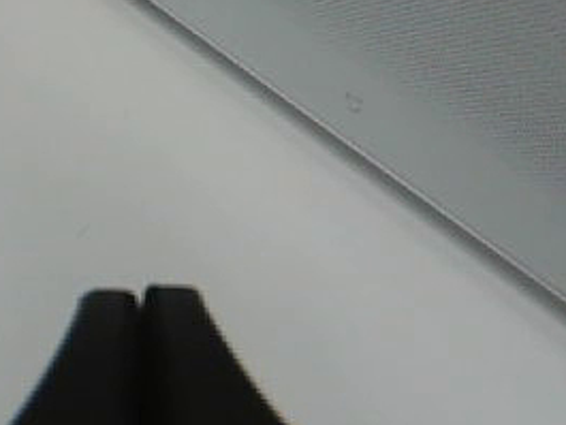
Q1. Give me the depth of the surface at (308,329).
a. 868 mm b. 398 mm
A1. b.

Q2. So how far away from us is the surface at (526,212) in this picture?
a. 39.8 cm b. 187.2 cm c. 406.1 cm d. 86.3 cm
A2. a.

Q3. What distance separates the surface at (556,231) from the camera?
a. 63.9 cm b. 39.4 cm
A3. b.

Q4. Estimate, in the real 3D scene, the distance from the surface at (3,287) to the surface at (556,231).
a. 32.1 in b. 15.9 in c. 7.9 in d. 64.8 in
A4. c.

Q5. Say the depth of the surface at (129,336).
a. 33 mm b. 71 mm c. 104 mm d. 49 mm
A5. c.

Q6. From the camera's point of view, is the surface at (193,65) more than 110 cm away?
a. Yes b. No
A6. b.

